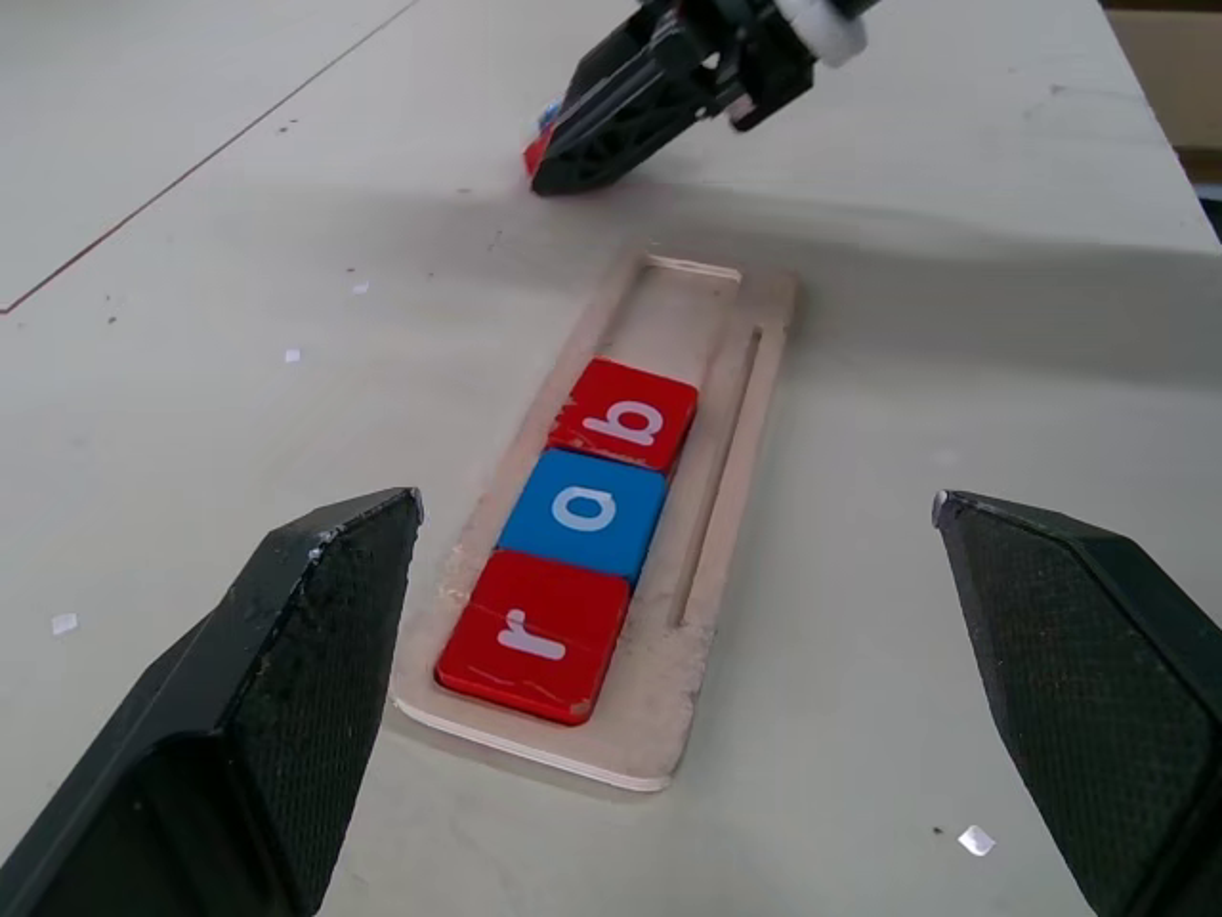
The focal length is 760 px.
With the blue block at pixel 587,511 in the right hand and the wooden tray at pixel 707,325 in the left, each pinched across its width, which hand has the smaller gap between its fingers, left arm or right arm?
Answer:
right arm
The left gripper takes the blue block at pixel 587,511 and the right gripper takes the wooden tray at pixel 707,325, both held across their width. Which gripper is opened further, right arm or left arm?
Answer:
right arm
